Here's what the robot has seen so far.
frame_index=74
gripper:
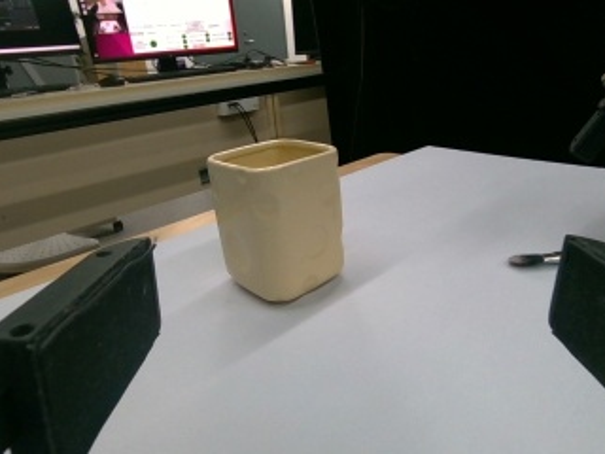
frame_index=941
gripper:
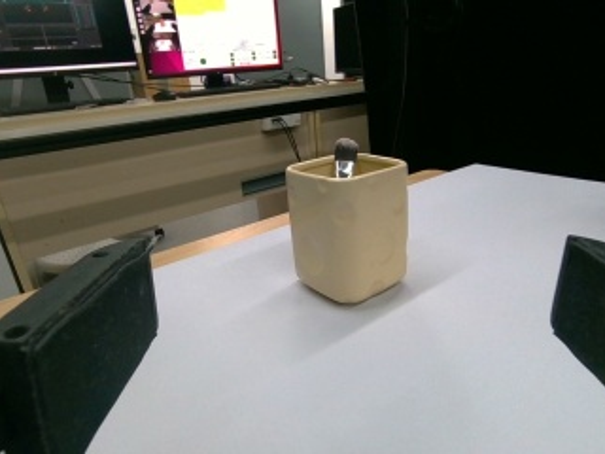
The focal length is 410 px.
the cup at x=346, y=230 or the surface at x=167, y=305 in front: the cup at x=346, y=230
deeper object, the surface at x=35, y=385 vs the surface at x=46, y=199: the surface at x=46, y=199
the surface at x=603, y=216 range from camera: 18 inches
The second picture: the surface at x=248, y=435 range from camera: 9 inches
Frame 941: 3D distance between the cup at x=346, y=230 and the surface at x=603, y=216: 14 inches
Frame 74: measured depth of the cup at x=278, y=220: 11 inches
